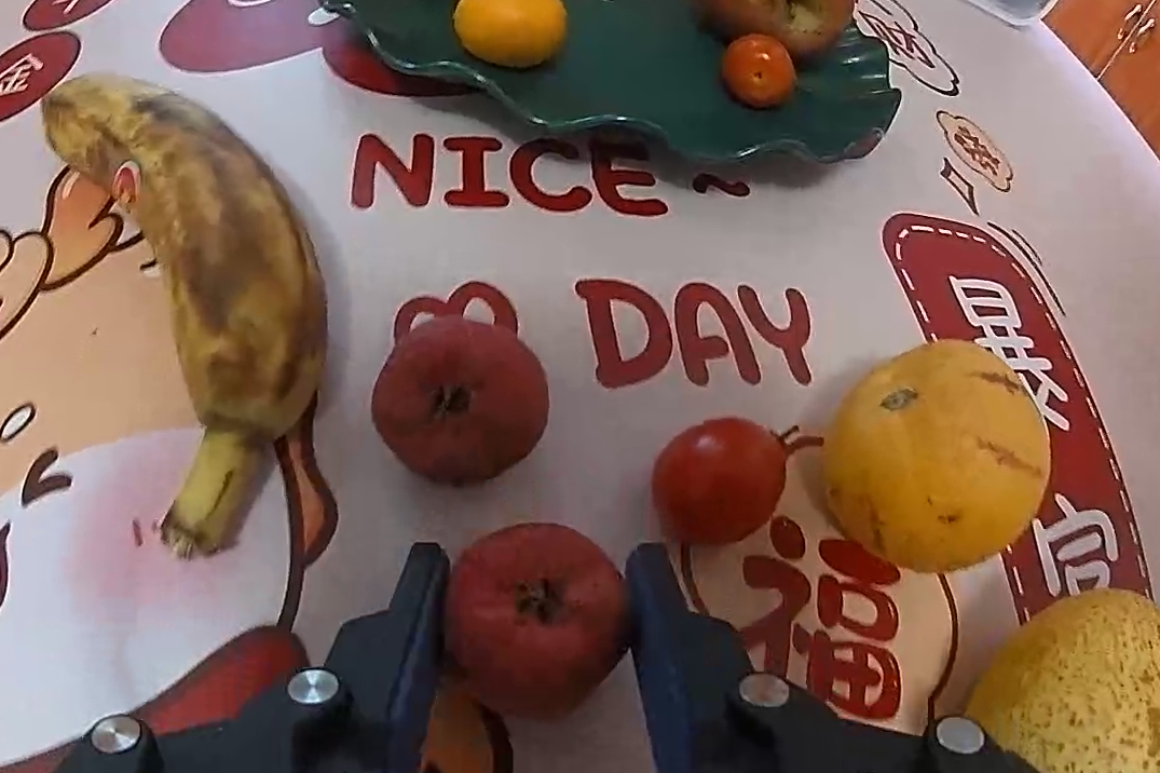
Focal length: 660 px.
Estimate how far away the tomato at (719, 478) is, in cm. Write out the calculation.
True size ≈ 2.6 cm
Endpoints: (719, 418), (719, 543)
Size in the image = 543 - 418 = 125 px
Depth = focal length * true size / size in the image = 660 * 2.6 / 125 = 13.7 cm
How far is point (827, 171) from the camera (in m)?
0.22
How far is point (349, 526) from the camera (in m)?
0.13
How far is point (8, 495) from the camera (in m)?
0.12
